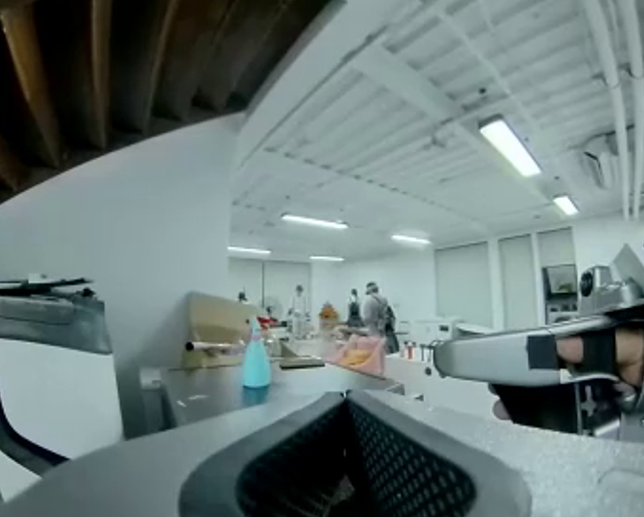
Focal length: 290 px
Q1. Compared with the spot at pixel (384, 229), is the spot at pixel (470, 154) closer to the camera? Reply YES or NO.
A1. YES

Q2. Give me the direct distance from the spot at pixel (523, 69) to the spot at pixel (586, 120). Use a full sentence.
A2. The spot at pixel (523, 69) and the spot at pixel (586, 120) sit about 1.15 m from each other.

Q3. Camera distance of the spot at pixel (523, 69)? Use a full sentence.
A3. From the lens, the spot at pixel (523, 69) is about 1.53 m away.

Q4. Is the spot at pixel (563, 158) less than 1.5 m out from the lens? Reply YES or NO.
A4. NO

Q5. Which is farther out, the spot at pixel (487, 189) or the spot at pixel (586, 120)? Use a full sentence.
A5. Seen from the camera, of the spot at pixel (487, 189) and the spot at pixel (586, 120) the further one is the spot at pixel (487, 189).

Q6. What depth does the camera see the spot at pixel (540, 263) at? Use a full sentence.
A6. The picture puts the spot at pixel (540, 263) at a depth of 4.65 m.

